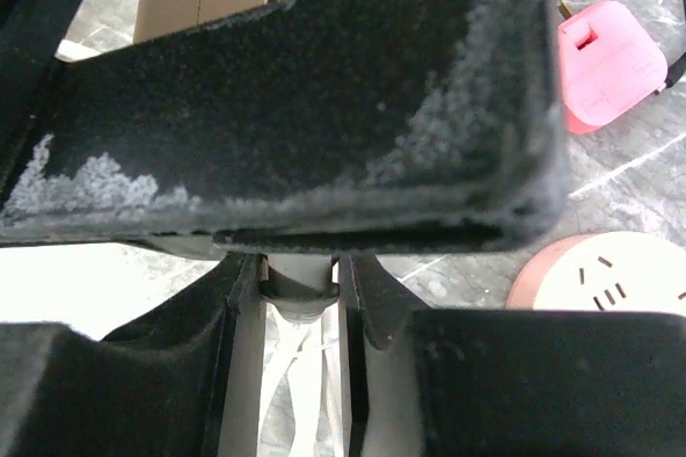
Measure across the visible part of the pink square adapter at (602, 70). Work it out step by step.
Actual size: about 5.7 cm
Edge pixels: (569, 18), (627, 110)
Apparent size = sqrt((627 - 569)^2 + (110 - 18)^2) = 109 px
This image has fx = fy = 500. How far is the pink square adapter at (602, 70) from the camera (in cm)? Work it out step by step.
Depth = focal length * actual size / apparent size = 500 * 5.7 / 109 = 26.1 cm
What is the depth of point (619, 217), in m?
0.27
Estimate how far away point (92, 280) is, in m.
0.24
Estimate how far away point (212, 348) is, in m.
0.07
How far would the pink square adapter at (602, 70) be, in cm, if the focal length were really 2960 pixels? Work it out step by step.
Depth = focal length * actual size / apparent size = 2960 * 5.7 / 109 = 154.8 cm
